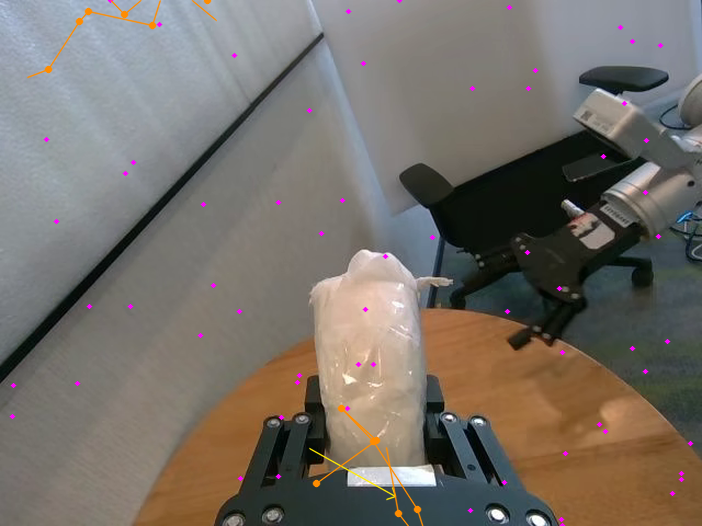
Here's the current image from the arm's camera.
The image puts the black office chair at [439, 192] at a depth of 1051 mm.
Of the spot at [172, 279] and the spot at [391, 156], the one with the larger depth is the spot at [391, 156].
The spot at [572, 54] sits 981 mm from the camera.
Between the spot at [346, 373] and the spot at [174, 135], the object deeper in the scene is the spot at [174, 135].
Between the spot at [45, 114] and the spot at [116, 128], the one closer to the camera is the spot at [45, 114].
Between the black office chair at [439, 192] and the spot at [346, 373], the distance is 955 mm.
